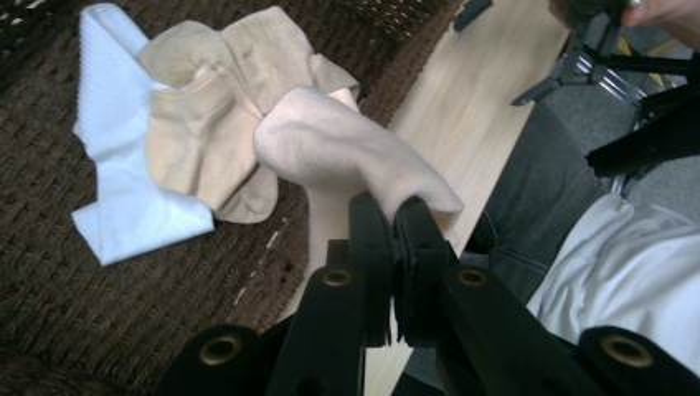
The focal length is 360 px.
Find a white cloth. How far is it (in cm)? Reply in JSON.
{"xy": [142, 218], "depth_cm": 27.2}
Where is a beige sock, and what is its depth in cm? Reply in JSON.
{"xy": [205, 116], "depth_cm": 25.5}
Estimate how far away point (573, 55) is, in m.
0.296
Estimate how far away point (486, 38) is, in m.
0.390
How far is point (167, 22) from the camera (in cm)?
29.8
